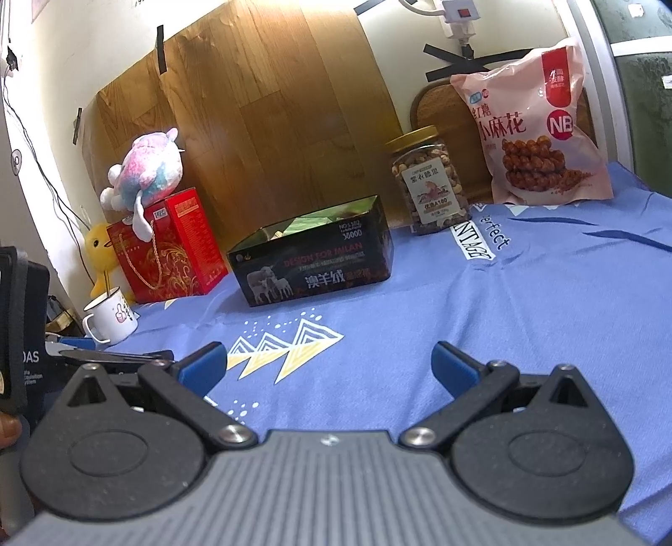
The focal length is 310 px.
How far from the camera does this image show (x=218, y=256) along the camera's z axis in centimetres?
61.2

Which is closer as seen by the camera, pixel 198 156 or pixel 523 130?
pixel 523 130

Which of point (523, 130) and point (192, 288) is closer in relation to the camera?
point (523, 130)

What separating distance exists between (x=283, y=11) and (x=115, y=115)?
441 millimetres

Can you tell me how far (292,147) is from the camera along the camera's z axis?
1.677ft

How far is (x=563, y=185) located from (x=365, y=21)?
0.445 meters

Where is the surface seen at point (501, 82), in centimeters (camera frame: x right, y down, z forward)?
(27.7, -30.9, 38.8)

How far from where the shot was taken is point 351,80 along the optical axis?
445mm

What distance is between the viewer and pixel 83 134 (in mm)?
546

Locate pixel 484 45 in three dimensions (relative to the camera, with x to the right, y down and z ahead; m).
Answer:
(0.280, -0.416, 0.410)

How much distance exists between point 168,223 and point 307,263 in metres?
0.299

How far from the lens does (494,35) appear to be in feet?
1.300

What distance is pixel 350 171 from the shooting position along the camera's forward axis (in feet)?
1.691

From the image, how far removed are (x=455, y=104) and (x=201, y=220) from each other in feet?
1.725

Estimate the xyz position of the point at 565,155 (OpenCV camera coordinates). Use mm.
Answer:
(375, -187, 375)

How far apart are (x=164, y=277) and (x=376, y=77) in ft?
1.792

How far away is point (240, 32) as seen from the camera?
41.9 centimetres

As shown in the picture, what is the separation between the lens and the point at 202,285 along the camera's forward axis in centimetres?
55.5

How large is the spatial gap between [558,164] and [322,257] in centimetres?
41.2

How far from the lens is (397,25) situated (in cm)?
42.1
